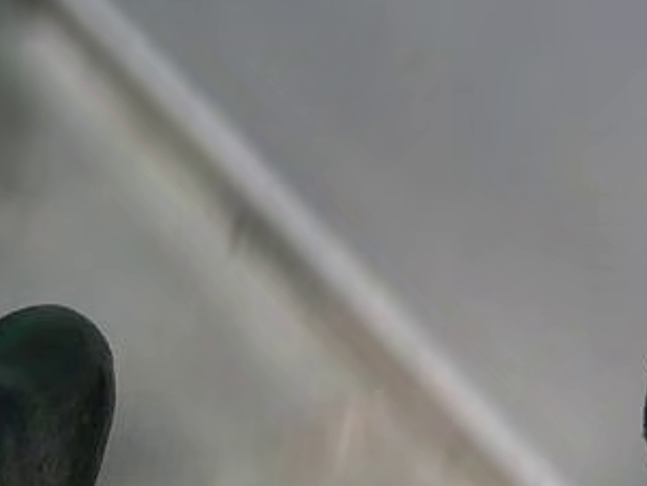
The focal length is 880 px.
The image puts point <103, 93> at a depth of 1.00m.
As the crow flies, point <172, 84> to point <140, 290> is 0.21m.
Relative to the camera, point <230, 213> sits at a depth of 0.92m.
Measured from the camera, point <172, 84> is 0.89m away.
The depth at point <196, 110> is 0.88m.
